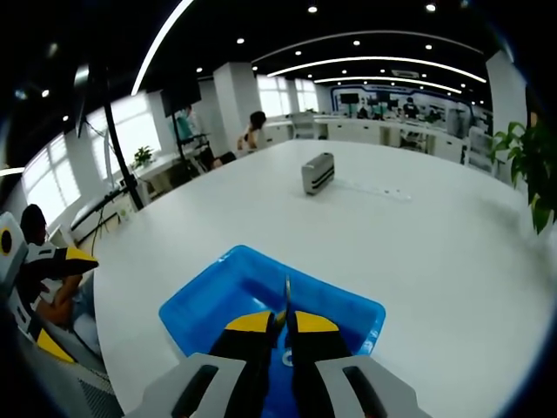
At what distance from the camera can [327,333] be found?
0.074 metres

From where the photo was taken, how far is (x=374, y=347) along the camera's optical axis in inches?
5.06

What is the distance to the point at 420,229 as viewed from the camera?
0.246m

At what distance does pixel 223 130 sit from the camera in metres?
4.003

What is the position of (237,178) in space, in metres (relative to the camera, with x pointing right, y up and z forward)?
(-0.143, 0.150, 0.579)

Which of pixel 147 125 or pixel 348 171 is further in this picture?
pixel 147 125

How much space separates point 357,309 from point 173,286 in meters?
0.241

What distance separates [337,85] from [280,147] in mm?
6404

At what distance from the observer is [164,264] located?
0.889 feet

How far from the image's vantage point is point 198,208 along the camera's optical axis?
16.99 inches

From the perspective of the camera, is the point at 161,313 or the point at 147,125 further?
the point at 147,125

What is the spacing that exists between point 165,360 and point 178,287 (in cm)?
11.2

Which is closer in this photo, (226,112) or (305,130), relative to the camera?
(305,130)

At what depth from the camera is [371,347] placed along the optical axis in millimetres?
91

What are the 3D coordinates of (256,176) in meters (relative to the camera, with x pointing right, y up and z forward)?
(-0.077, 0.150, 0.564)

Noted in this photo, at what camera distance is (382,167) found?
50.0cm

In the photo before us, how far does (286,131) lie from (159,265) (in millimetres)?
3026

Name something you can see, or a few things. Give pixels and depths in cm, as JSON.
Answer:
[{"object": "blue container", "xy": [218, 295], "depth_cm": 18.8}]
